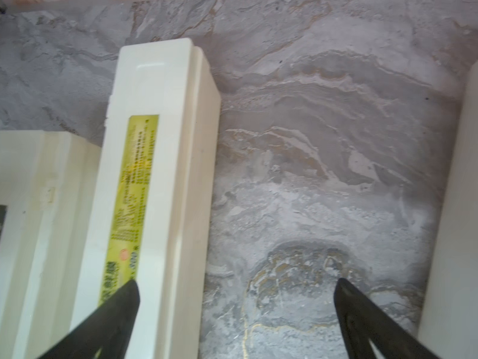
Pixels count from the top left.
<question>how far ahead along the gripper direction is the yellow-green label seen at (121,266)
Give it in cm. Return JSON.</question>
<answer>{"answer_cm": 5}</answer>
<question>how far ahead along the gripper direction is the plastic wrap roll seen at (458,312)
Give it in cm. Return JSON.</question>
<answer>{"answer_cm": 5}</answer>
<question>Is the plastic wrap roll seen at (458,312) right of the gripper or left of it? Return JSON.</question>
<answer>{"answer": "right"}</answer>
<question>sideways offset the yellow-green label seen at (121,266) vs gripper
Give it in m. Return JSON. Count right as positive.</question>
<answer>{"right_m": -0.09}</answer>
